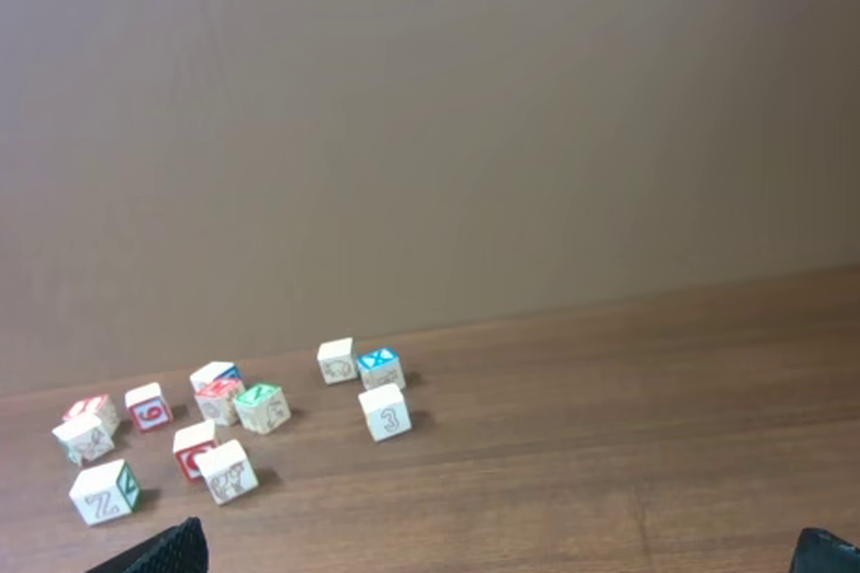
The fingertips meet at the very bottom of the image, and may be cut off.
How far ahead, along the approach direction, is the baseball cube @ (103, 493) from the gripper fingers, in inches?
10.4 in.
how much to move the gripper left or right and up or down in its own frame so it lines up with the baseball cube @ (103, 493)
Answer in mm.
280 mm to the left, then 206 mm down.
